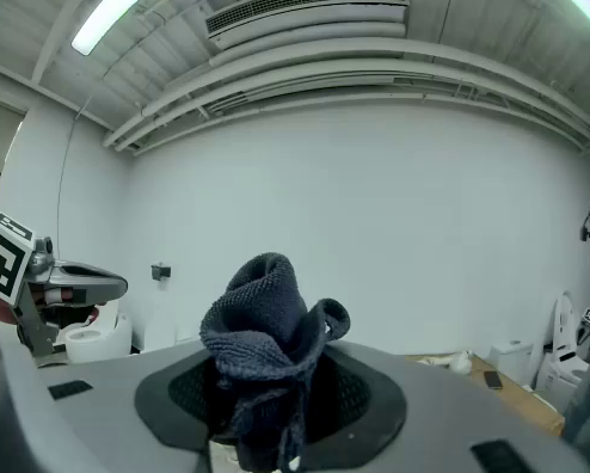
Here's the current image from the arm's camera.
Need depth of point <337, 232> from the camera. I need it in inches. 44.6 inches or so.
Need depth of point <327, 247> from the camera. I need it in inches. 44.4 inches or so.
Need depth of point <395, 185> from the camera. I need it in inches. 43.3 inches or so.
